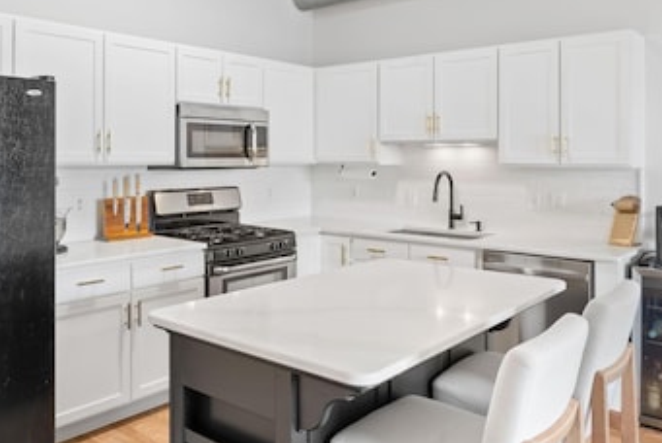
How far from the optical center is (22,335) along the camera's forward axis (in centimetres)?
277

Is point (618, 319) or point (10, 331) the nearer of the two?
point (618, 319)

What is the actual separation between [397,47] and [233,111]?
4.95 ft

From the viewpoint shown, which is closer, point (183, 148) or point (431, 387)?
point (431, 387)

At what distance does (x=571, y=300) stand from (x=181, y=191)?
8.69 feet

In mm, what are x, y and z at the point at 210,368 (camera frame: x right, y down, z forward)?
(-370, 442, 1948)

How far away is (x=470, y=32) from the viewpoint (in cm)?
449

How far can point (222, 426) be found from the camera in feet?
6.63

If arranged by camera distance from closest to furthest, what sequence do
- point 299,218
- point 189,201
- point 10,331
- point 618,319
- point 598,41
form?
point 618,319 → point 10,331 → point 598,41 → point 189,201 → point 299,218

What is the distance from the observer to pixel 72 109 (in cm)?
342

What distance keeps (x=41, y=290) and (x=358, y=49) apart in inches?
131

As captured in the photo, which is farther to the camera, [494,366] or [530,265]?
[530,265]

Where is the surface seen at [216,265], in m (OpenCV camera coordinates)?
(-0.71, 0.26, 3.84)

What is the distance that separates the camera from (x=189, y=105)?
4002 millimetres

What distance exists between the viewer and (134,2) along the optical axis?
13.4ft

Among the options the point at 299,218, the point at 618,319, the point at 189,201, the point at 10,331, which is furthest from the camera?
the point at 299,218

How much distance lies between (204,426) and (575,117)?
2.83 m

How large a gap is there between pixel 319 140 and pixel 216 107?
1104mm

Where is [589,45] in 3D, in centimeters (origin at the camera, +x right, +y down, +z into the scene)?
(155, -106, 361)

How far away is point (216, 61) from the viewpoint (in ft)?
13.7

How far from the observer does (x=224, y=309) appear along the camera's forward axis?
2078mm

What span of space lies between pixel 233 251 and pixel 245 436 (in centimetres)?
207

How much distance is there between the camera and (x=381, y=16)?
498cm
